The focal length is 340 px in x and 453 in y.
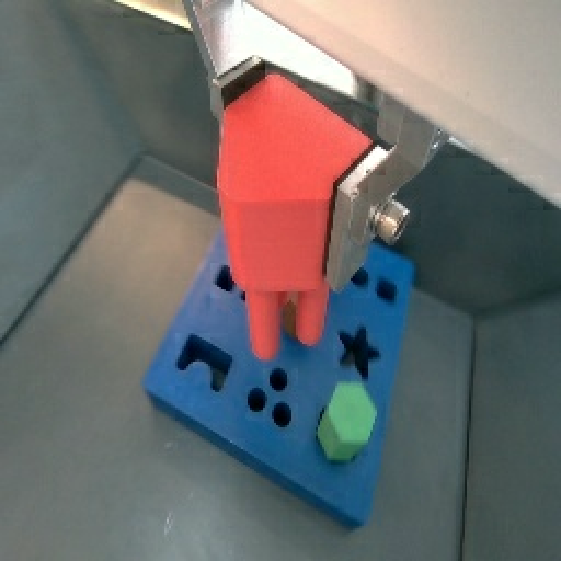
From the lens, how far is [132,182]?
1.639ft

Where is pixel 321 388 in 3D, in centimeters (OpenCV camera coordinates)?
(4.7, 8.1, 34.1)

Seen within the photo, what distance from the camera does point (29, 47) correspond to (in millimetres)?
429

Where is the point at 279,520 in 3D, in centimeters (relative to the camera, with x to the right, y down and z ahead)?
(0.5, 17.8, 33.6)

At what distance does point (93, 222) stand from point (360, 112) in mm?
364

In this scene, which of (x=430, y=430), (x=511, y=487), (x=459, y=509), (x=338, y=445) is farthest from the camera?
(x=430, y=430)

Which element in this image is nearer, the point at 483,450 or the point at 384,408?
the point at 384,408

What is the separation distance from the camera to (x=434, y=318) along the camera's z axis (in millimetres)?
443

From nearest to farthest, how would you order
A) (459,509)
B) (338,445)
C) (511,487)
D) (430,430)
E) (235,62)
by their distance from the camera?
(235,62) → (338,445) → (511,487) → (459,509) → (430,430)

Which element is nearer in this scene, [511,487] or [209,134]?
[511,487]

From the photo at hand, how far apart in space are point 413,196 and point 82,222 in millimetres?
425

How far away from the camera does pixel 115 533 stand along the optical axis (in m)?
0.32

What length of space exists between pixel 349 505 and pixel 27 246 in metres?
0.42

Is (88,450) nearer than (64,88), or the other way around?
(88,450)

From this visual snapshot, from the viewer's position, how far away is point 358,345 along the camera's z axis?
14.34 inches

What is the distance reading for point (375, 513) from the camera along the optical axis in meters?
0.34

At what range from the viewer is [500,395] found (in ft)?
1.24

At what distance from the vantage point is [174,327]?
0.36 metres

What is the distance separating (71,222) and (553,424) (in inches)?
22.60

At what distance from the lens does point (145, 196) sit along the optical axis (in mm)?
491

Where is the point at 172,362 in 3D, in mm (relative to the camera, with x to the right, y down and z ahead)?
(-102, 62, 341)

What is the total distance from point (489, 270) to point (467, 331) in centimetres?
6.8

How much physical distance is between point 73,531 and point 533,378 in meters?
0.48
